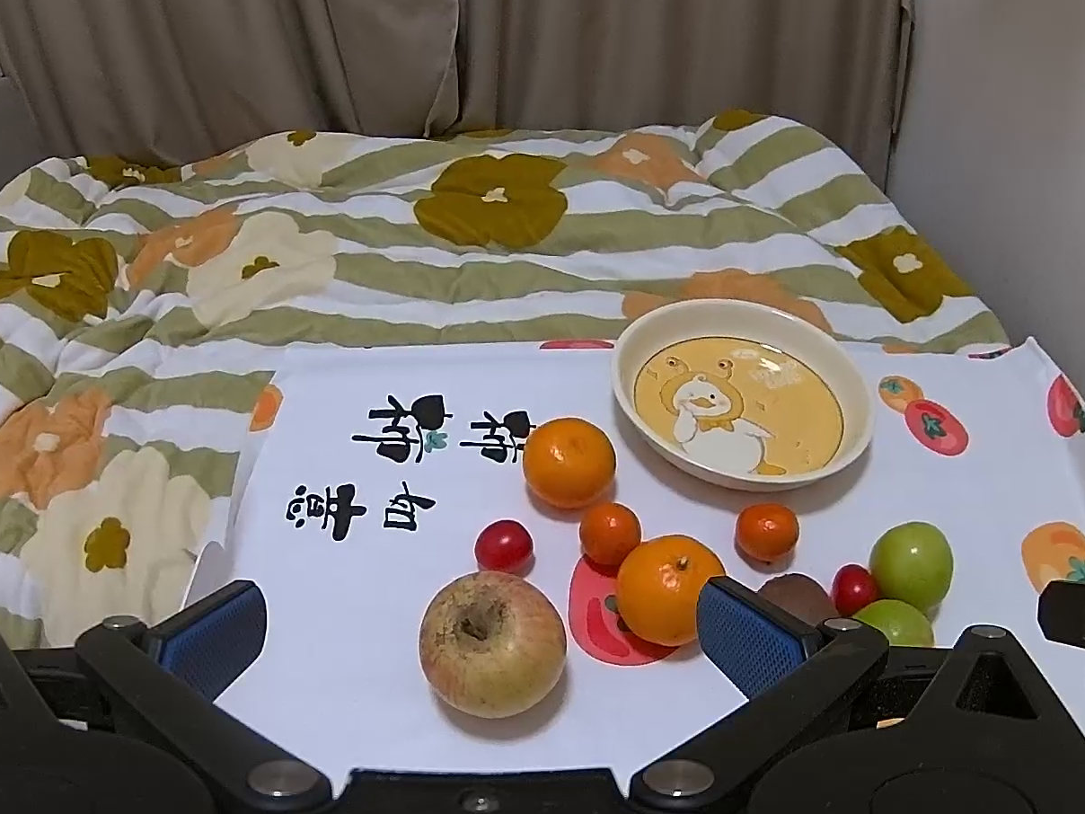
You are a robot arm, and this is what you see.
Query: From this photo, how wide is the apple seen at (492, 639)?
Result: 7.0 cm
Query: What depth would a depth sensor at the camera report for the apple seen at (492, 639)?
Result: 30.2 cm
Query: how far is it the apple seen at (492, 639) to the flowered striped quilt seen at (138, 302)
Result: 93.7 cm
